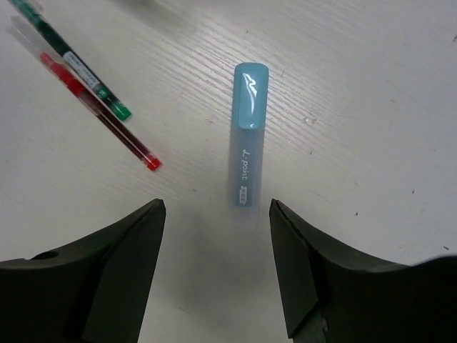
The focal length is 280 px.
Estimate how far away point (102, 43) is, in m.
0.202
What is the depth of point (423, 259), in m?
0.212
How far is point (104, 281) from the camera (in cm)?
8.0
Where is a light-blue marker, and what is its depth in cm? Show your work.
Pixel: (250, 136)
Opposite edges: (241, 211), (252, 63)
Size in pixels = sqrt((252 - 241)**2 + (211 - 63)**2) = 148 px
Physical size ~ 10.6 cm
Depth = focal length * physical size / size in pixels = 280 * 10.6 / 148 = 20.1 cm
